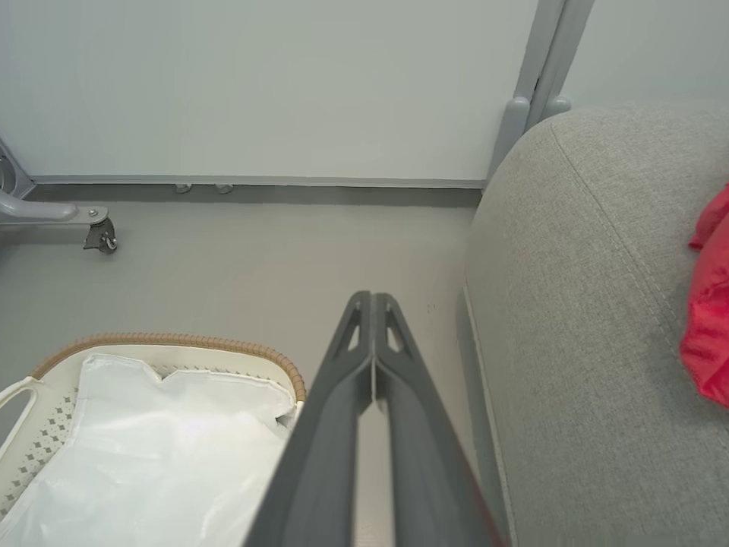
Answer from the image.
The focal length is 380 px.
> Give the depth of the spot at pixel (155, 441) relative to the camera. Tell me briefly.
The camera is separated from the spot at pixel (155, 441) by 41.7cm.
> Give the depth of the spot at pixel (361, 46) relative to the camera. Tell me briefly.
The camera is separated from the spot at pixel (361, 46) by 54.9cm.
> Give the depth of the spot at pixel (282, 365) relative to the camera. Tell me briefly.
The camera is separated from the spot at pixel (282, 365) by 37.5cm.
> Give the depth of the spot at pixel (96, 118) relative to the camera. Tell me briefly.
The camera is separated from the spot at pixel (96, 118) by 63.7cm.
> Give the depth of the spot at pixel (250, 39) relative to the camera. Tell me briefly.
The camera is separated from the spot at pixel (250, 39) by 54.2cm.
> Give the depth of the spot at pixel (198, 470) relative to the camera. Tell me briefly.
The camera is separated from the spot at pixel (198, 470) by 39.6cm.
